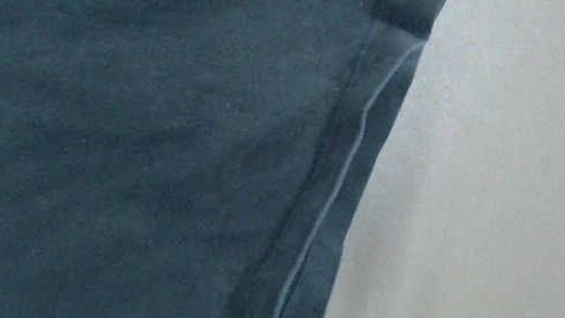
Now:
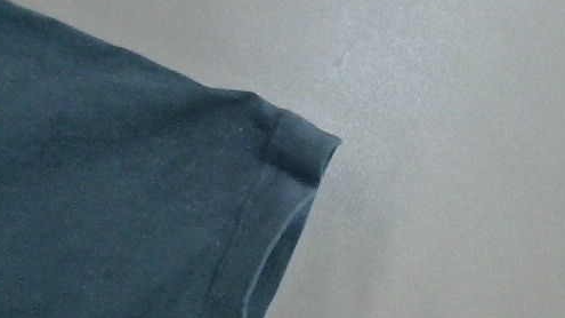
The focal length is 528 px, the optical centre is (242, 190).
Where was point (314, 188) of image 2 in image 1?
[422, 39]
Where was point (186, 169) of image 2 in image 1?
[305, 20]
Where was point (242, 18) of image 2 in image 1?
out of view
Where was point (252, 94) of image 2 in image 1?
out of view
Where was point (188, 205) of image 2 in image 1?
[308, 52]
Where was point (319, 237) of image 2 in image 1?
[424, 88]
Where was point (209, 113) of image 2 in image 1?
out of view
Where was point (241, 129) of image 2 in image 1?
out of view
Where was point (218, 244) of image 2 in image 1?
[337, 87]
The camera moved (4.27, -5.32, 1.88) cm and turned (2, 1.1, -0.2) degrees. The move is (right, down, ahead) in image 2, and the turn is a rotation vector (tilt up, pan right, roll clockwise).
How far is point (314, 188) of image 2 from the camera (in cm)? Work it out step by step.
Match in image 1: (422, 39)
Lens distortion: small
Corrected for the turn = (422, 39) rotated by (-2, -1.1, 0.2) degrees = (410, 60)
Shift in y = 60 − 188 = -128 px
Pixels from centre = 60 − 190 = -130 px
Depth = (focal length × move down − pixels from centre × move ahead) ÷ shift = (528 × (-5.32) − (-130) × 1.88) ÷ (-128) = (-2808.96 − (-244.4)) ÷ (-128) = -2564.56 ÷ (-128) = 20.0 cm
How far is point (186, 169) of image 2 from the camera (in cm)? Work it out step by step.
Match in image 1: (305, 20)
Lens distortion: small
Corrected for the turn = (305, 20) rotated by (-2, -1.1, 0.2) degrees = (295, 41)
Shift in y = 41 − 169 = -128 px
Pixels from centre = 41 − 190 = -149 px
Depth = (focal length × move down − pixels from centre × move ahead) ÷ shift = (528 × (-5.32) − (-149) × 1.88) ÷ (-128) = (-2808.96 − (-280.12)) ÷ (-128) = -2528.84 ÷ (-128) = 19.8 cm
